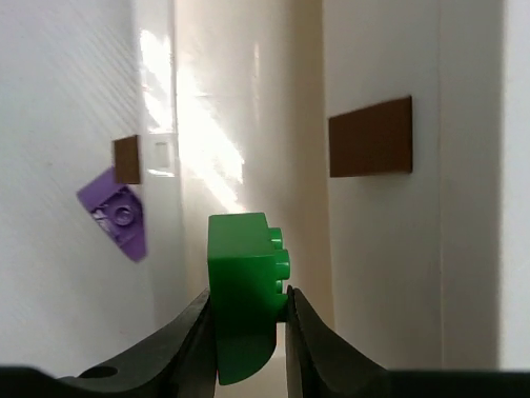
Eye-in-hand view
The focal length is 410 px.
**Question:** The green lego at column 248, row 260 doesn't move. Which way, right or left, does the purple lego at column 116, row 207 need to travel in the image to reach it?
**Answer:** right

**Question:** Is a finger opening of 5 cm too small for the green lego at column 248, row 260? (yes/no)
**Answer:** No

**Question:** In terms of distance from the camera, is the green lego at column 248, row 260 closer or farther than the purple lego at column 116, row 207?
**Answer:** closer

